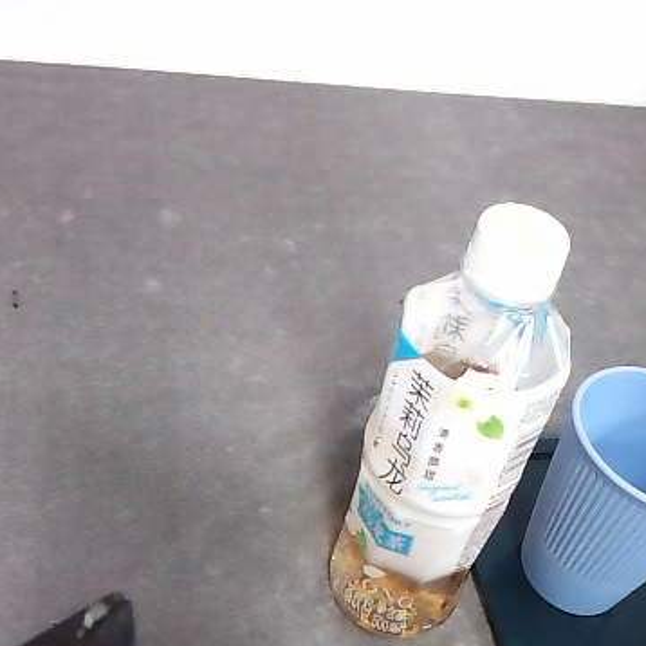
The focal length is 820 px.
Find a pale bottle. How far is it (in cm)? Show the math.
Pixel: (457, 435)
Edges: (378, 396), (535, 444)
Size in the image = sqrt((535 - 378)**2 + (444 - 396)**2) = 164 px
Actual size ~ 5.9 cm
Depth = focal length * actual size / size in the image = 820 * 5.9 / 164 = 29.5 cm
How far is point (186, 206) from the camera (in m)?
0.546
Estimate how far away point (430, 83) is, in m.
0.721
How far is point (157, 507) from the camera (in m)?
0.396
